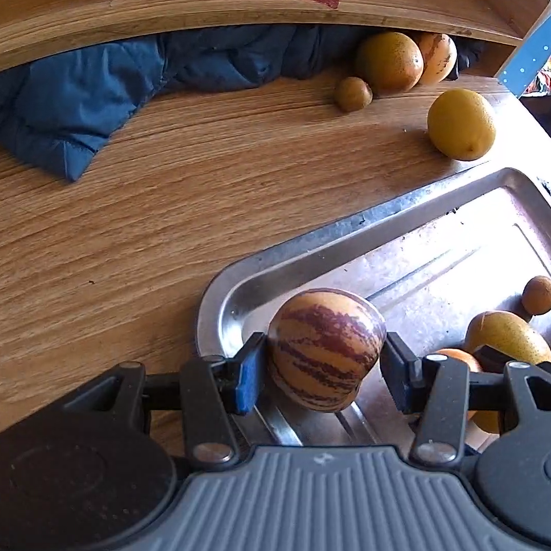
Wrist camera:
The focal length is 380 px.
**Adding atmospheric haze in post, where far objects fade toward gray, which of the large yellow-green fruit at (388, 59) or the purple-striped melon would keep more of its original color?**
the purple-striped melon

**Suppose one were moved onto the camera's line of sight to the other, both keeping their distances. Which of the purple-striped melon or the large yellow-green fruit at (388, 59) would do the blocking?**
the purple-striped melon

**Pulling the large yellow-green fruit at (388, 59) toward the side edge of the photo it's farthest from: left or right?**
left

**If the large yellow-green fruit at (388, 59) slid sideways at a constant speed, which way, right or left, would get it out of the photo later?**
left

